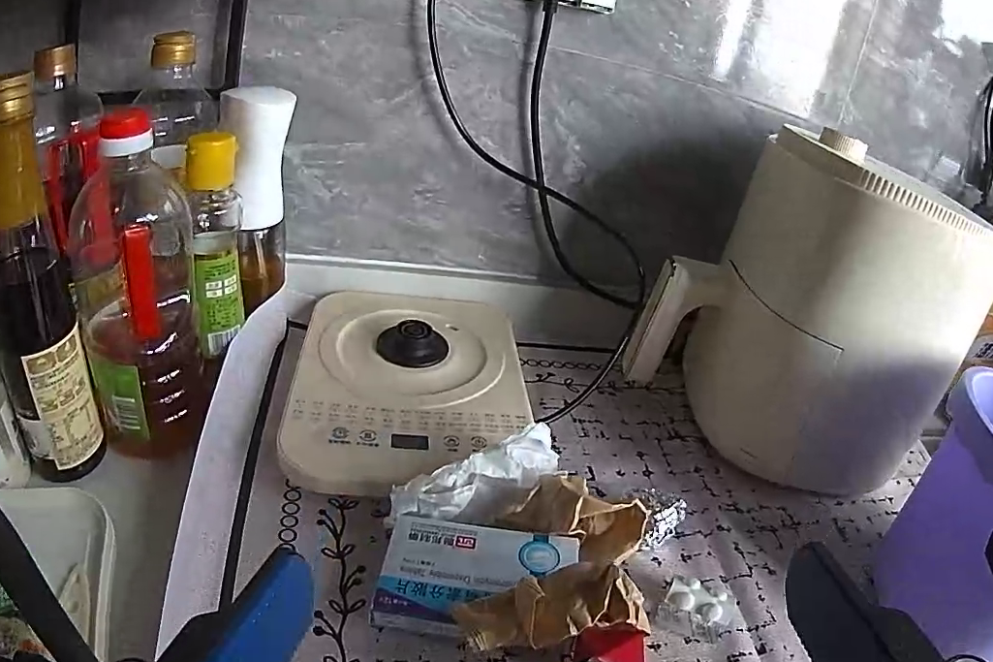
distance camera the white tissue @ x=469, y=491
Tell me briefly. -> The range from the camera to the white tissue @ x=469, y=491 is 33 cm.
What is the longest measurement of the white tissue @ x=469, y=491? Tell me briefly. -> The longest side of the white tissue @ x=469, y=491 is approximately 9 cm.
